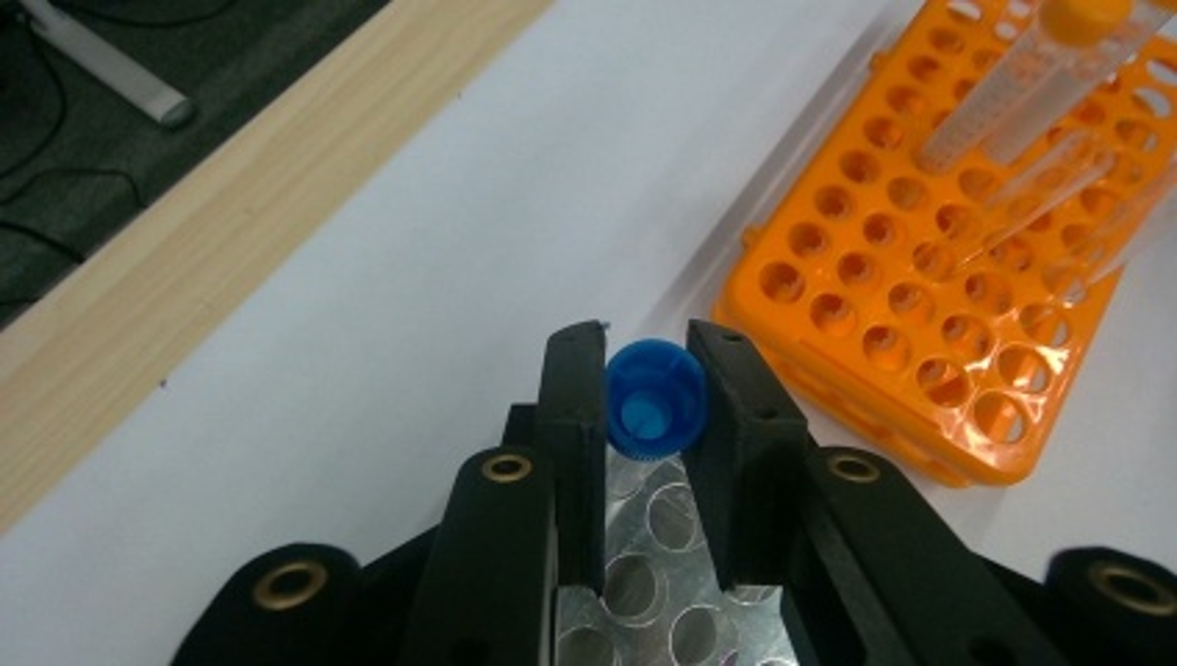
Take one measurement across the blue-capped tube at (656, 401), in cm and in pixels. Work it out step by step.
Actual size ≈ 1.8 cm
Edges: (656, 339), (656, 459)
Size in the image = 459 - 339 = 120 px
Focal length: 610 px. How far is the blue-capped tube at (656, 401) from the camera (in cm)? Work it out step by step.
Depth = focal length * actual size / size in the image = 610 * 1.8 / 120 = 9.2 cm
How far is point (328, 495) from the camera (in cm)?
24.6
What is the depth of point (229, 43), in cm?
122.3
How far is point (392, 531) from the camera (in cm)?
24.2
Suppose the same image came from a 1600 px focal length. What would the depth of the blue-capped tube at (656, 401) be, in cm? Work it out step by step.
Depth = focal length * actual size / size in the image = 1600 * 1.8 / 120 = 24.0 cm
